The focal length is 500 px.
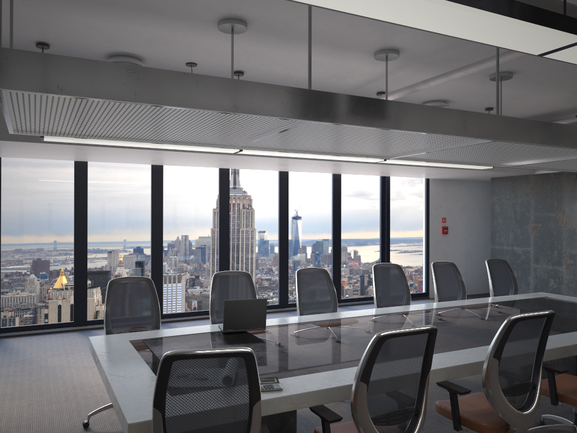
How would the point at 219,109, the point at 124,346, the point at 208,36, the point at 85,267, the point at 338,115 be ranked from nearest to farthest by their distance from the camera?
the point at 219,109, the point at 338,115, the point at 124,346, the point at 208,36, the point at 85,267

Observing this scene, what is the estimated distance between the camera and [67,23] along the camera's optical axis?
4.23 metres

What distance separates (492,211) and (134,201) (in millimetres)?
6995

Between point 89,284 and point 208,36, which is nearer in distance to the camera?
point 208,36

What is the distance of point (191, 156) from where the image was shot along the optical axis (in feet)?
22.3

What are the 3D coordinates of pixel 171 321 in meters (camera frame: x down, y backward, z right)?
(1.71, -8.15, -1.91)

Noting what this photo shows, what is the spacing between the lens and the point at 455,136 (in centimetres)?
356

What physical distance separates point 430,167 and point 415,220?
8.05ft

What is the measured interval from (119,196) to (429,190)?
6325 mm

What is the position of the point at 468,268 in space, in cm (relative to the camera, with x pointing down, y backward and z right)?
(115, -1116, 402)

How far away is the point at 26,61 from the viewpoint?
2.33 m

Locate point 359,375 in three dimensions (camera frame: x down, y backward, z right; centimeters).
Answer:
(80, -252, 36)

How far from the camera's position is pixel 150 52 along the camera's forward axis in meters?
4.98

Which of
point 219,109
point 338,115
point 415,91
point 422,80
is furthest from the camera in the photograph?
point 422,80

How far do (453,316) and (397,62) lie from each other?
2671 millimetres

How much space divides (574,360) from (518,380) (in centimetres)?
219

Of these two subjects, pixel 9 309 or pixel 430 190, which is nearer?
pixel 9 309

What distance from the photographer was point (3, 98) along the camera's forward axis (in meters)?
2.46

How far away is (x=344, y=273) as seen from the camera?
977cm

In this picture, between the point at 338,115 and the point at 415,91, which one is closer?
the point at 338,115

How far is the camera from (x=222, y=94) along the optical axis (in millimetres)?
2772

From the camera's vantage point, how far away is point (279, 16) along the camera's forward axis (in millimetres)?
4080

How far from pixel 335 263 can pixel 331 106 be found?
22.3 feet
